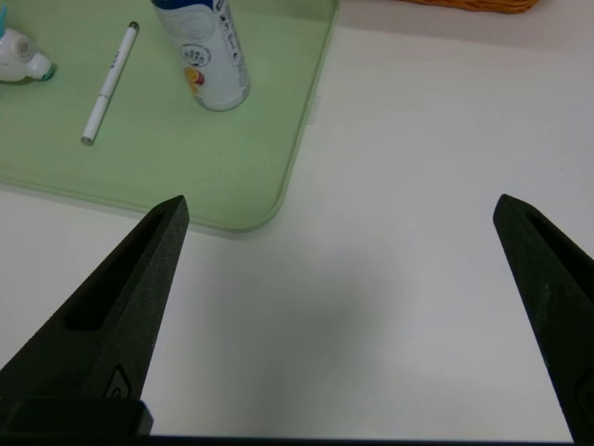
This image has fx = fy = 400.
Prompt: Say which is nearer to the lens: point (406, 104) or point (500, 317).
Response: point (500, 317)

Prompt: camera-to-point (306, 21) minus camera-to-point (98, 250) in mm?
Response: roughly 71 mm

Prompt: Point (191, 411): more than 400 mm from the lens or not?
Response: no

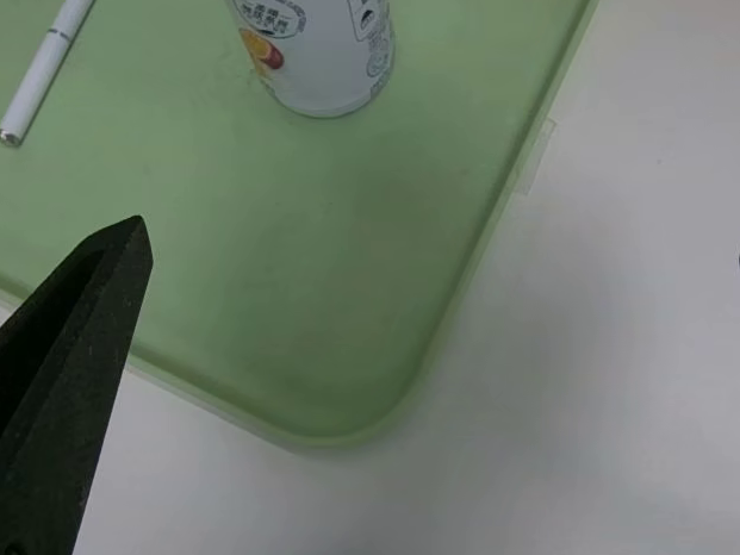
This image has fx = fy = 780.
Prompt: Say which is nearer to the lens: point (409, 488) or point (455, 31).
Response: point (409, 488)

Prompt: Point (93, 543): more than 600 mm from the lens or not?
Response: no

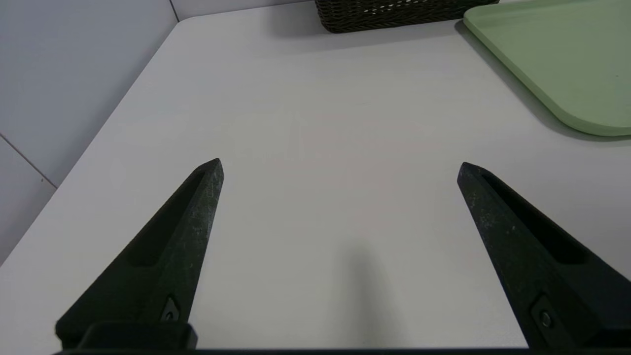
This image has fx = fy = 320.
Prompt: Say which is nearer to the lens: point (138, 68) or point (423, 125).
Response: point (423, 125)

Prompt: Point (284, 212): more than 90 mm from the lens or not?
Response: yes

